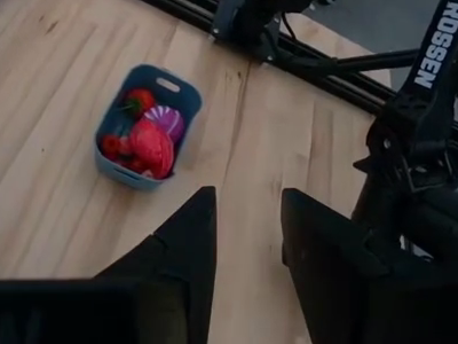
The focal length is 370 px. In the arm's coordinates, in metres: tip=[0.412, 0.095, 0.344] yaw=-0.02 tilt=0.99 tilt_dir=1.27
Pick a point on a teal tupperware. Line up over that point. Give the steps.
Teal tupperware: at (112, 125)
Going straight down, the gripper lands at: (95, 337)
Gap right in the picture ≈ -0.024 m (measured in the arm's xy plane; from this camera angle, the point appears right of the landing spot)
Gap up in the picture ≈ 0.239 m
Picture right, in the arm's axes = (cos(yaw), sin(yaw)) = (cos(-0.02), sin(-0.02)) = (1.000, -0.020)
Picture up, in the arm's axes = (-sin(yaw), cos(yaw)) = (0.020, 1.000)
Move = gap right × picture right + gap up × picture up = -0.024 × (1.000, -0.020) + 0.239 × (0.020, 1.000) = (-0.019, 0.239) m
Target = tip + move = (0.412, 0.095) + (-0.019, 0.239) = (0.393, 0.334) m
Length of the move = √((-0.019)² + 0.239²) = 0.240 m
Lined up already (within 0.02 m)? 0.240 ≥ 0.02, so no
